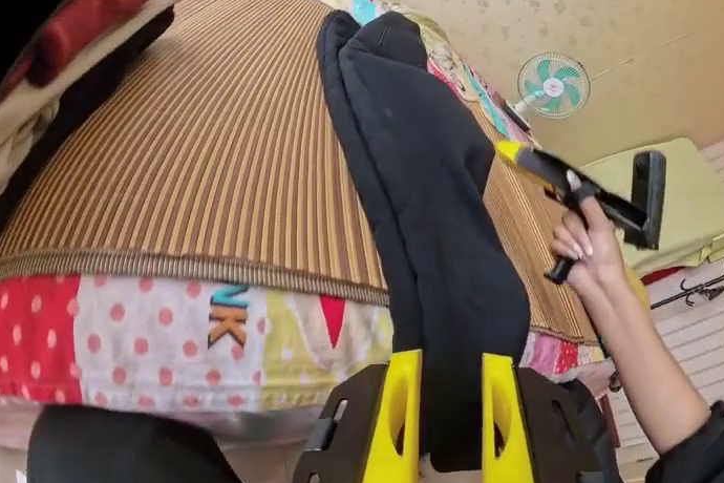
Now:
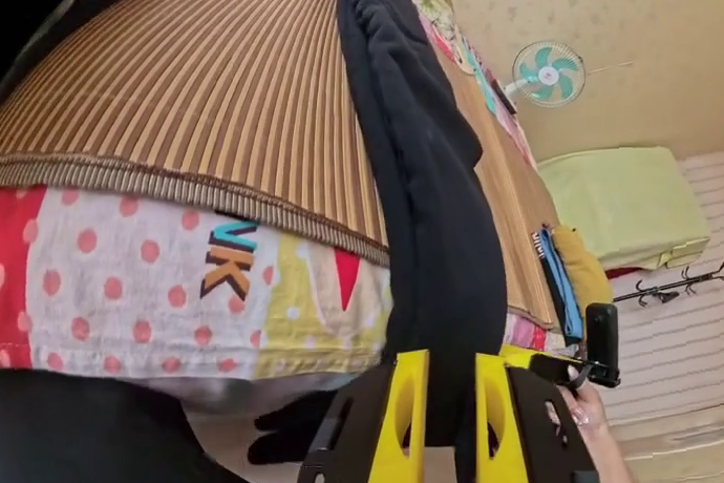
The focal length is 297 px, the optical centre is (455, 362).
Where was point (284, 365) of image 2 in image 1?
[286, 399]
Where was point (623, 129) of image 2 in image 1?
[640, 127]
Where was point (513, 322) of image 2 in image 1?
[533, 340]
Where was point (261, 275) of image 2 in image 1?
[256, 326]
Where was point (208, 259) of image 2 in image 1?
[211, 318]
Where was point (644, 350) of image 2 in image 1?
[697, 351]
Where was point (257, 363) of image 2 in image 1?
[261, 398]
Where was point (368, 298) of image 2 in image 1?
[357, 334]
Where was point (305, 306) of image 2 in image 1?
[297, 347]
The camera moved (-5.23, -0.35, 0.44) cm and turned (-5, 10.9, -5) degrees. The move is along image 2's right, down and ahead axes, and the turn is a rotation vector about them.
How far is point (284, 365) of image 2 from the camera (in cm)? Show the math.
Match in image 1: (286, 399)
Lens distortion: too large to triangulate
Depth ≈ 16.1 cm
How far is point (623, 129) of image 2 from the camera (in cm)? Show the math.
Match in image 1: (640, 127)
Lens distortion: too large to triangulate
Depth ≈ 161.2 cm
